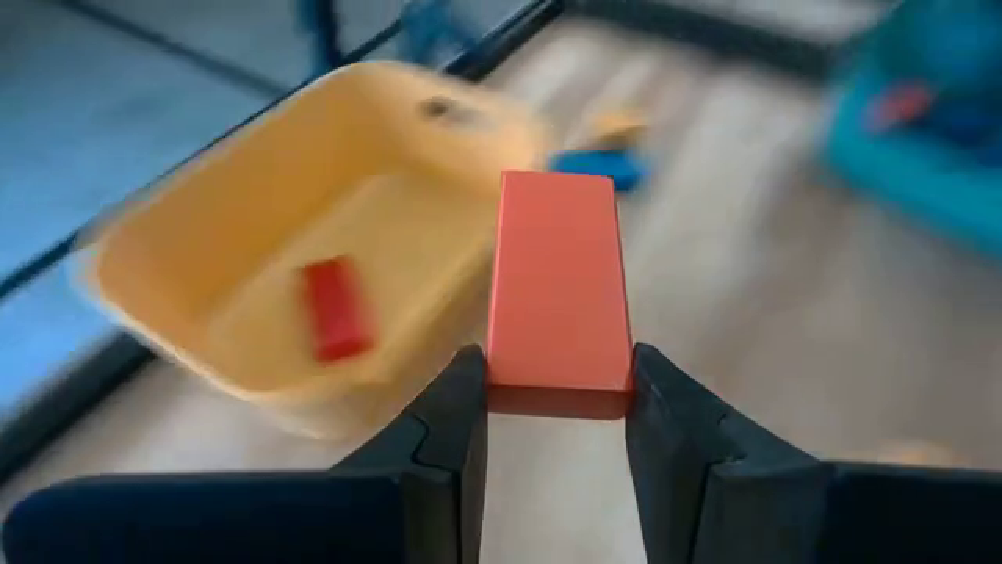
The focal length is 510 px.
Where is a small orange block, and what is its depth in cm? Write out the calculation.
Pixel: (558, 334)
Endpoints: (492, 294), (623, 294)
Size in the image = 623 − 492 = 131 px
Actual size ≈ 2.9 cm
Distance from the camera = focal length × actual size / size in the image = 510 × 2.9 / 131 = 11.3 cm
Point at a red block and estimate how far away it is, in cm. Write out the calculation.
Pixel: (338, 320)
Endpoints: (310, 314), (362, 303)
Size in the image = √((362 − 310)² + (314 − 303)²) = 53 px
Actual size ≈ 2.8 cm
Distance from the camera = focal length × actual size / size in the image = 510 × 2.8 / 53 = 26.9 cm
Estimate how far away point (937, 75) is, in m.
0.375
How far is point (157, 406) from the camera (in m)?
0.258
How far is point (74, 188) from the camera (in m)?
1.599
